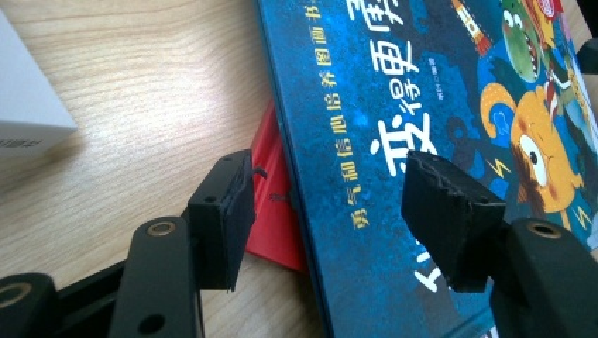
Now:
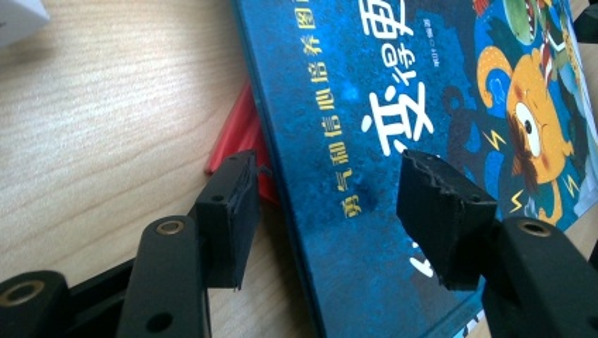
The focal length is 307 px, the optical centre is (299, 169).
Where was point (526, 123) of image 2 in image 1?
[531, 154]
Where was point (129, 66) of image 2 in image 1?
[144, 151]
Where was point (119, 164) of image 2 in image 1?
hidden
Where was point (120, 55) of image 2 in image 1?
[137, 142]
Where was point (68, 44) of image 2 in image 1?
[92, 139]
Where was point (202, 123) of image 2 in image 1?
hidden
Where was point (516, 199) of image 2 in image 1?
hidden
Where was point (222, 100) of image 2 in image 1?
hidden
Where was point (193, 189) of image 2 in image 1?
hidden
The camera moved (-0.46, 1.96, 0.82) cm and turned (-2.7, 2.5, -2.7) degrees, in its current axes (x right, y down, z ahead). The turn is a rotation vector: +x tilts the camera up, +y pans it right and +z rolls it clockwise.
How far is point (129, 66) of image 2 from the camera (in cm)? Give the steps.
Same point in image 1: (144, 151)
Lens distortion: small
With the camera's turn undone = (144, 151) rotated by (2.7, -2.5, 2.7) degrees = (127, 128)
Shift in y = 128 - 66 = 62 px
Pixels from centre = 128 - 169 = -41 px
Depth = (focal length * move down - pixels from centre * move ahead) / shift = (307 * 1.96 - (-41) * 0.82) / 62 = (601.72 - (-33.62)) / 62 = 635.34 / 62 = 10.2 cm
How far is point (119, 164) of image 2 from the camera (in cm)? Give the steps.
Same point in image 1: hidden, so can't triangulate
Depth by eye: about 9.7 cm
